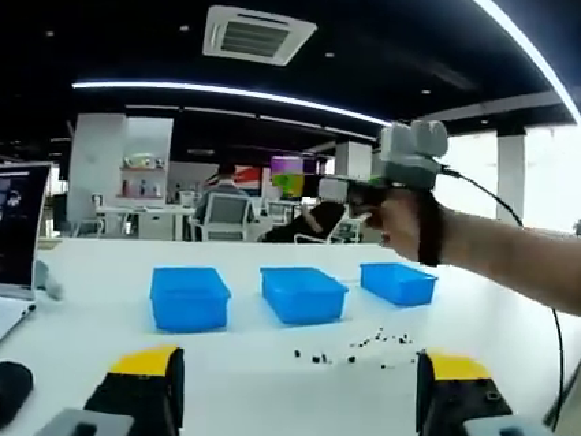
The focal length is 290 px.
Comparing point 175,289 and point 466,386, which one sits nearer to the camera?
point 466,386

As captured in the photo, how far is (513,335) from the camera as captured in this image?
0.355 metres

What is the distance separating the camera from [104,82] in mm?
2984

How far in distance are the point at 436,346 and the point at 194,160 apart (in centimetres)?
474.3

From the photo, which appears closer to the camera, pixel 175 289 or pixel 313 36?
pixel 175 289

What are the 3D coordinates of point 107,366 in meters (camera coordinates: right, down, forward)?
(-0.208, 0.168, 0.246)

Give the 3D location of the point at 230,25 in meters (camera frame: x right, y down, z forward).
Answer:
(-0.520, -1.663, 2.043)

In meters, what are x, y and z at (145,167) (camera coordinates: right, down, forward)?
(-2.056, -0.723, 3.683)

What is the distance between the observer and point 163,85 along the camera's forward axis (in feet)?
10.825

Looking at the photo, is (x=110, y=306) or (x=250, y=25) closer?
(x=110, y=306)

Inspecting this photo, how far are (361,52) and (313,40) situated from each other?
52.9cm

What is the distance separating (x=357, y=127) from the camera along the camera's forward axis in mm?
4742

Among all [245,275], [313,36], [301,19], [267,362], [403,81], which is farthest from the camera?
[403,81]

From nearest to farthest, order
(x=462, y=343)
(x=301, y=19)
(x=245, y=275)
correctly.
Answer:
1. (x=462, y=343)
2. (x=245, y=275)
3. (x=301, y=19)

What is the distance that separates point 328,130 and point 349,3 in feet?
10.005

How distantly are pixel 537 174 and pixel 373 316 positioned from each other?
14.799ft

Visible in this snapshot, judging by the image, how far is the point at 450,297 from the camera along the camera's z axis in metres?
0.588

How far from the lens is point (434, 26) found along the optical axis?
1.898m

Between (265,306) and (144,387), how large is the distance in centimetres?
44.9

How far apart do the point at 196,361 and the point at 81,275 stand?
0.449 m

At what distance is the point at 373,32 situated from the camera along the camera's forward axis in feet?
7.154

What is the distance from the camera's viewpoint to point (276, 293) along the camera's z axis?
467 mm

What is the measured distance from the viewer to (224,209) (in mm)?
2795
